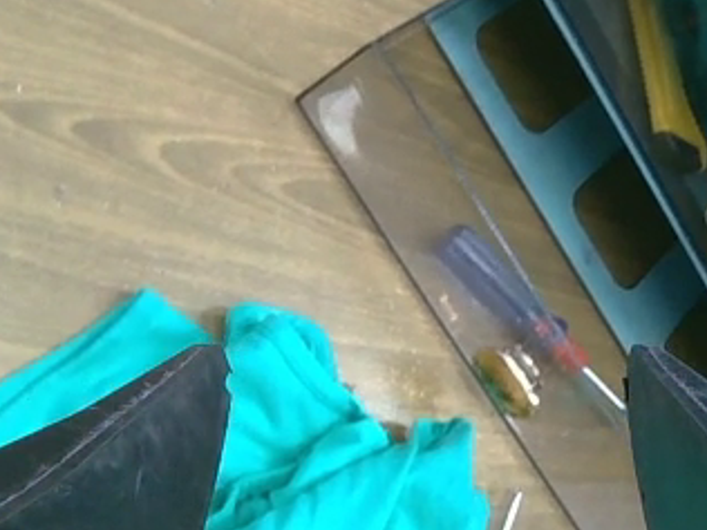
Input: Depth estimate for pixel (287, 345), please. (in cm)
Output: 34.9
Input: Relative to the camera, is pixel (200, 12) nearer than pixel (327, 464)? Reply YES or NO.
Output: NO
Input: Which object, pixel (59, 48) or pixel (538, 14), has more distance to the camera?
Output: pixel (538, 14)
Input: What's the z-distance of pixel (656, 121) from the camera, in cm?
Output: 40.7
